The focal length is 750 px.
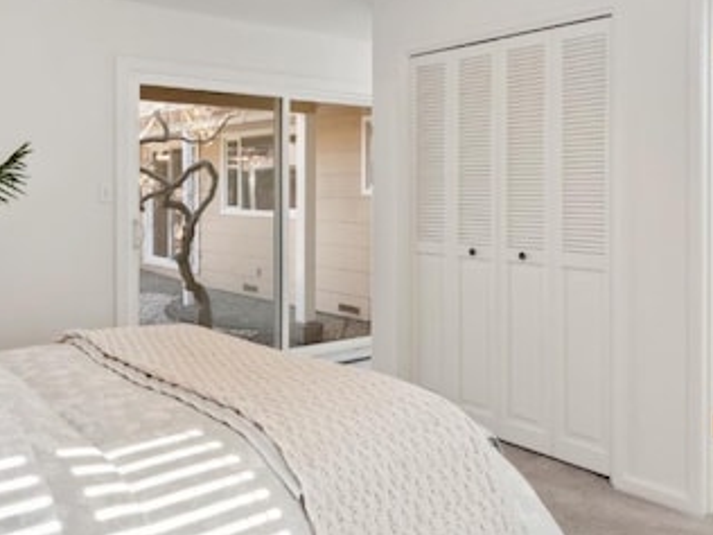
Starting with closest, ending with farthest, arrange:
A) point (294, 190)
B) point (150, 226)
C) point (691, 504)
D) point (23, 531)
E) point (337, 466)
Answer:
point (23, 531), point (337, 466), point (691, 504), point (150, 226), point (294, 190)

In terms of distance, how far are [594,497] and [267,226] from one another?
2.81 meters

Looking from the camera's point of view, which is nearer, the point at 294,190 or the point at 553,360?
the point at 553,360

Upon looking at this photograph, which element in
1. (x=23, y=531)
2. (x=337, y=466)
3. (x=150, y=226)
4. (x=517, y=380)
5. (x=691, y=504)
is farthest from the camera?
(x=150, y=226)

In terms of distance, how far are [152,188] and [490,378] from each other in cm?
227

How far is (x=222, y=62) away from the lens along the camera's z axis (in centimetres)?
467

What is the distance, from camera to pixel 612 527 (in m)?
2.99

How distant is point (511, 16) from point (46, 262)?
8.96 feet

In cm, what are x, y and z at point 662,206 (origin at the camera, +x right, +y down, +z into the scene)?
(122, -26, 318)

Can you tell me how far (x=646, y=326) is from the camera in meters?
3.27

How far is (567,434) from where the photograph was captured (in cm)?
361

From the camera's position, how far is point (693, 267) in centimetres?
310

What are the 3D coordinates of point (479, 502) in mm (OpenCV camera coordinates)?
(279, 541, 1840)

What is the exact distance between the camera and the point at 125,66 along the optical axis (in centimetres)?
422

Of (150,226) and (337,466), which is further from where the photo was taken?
(150,226)

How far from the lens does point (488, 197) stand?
385 cm

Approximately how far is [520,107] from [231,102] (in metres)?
2.07

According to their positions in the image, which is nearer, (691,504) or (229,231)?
(691,504)

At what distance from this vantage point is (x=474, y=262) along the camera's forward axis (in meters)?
3.95

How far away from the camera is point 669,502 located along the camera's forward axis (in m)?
3.20

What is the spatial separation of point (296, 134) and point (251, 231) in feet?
2.57

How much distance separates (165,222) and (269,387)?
9.45 feet

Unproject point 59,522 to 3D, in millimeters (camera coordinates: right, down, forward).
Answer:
(-502, 428, 1264)
